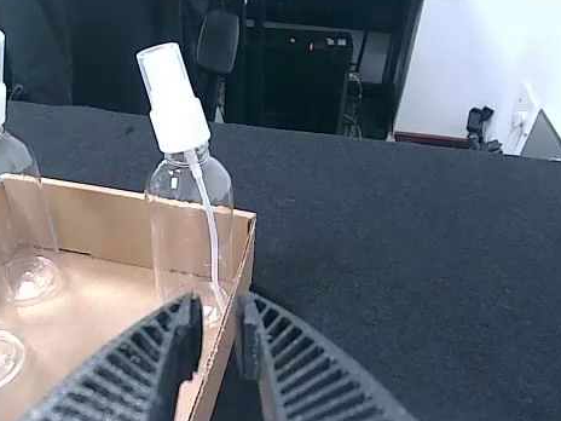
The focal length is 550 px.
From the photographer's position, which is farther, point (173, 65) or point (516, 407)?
point (516, 407)

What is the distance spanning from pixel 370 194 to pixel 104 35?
1.437ft

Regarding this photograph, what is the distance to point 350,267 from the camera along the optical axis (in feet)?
1.201

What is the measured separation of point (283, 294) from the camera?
34.7 cm

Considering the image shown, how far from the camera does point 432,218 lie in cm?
40.9

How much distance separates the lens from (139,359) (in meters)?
0.103

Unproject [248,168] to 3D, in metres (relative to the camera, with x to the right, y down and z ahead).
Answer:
(-0.027, -0.035, 0.458)

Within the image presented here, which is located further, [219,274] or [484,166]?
[484,166]

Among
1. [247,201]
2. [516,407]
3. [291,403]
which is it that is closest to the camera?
[291,403]

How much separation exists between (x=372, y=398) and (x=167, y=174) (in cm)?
17.6

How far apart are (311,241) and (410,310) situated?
0.276ft

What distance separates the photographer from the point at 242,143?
0.488m

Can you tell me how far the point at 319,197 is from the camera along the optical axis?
1.399 feet

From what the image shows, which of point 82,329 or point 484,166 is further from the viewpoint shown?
point 484,166

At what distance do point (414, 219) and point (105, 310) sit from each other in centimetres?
22.4

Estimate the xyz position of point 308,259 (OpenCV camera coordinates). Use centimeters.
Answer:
(1.9, 3.3, 37.3)

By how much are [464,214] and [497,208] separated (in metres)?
0.029

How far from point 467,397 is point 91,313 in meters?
0.216

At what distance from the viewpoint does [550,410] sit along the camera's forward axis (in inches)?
11.35

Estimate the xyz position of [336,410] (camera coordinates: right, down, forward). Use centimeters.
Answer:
(0.9, 3.3, 9.3)

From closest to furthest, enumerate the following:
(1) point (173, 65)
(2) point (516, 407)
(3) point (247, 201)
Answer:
(1) point (173, 65) < (2) point (516, 407) < (3) point (247, 201)

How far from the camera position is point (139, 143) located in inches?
19.10

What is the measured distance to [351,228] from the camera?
1.304 feet
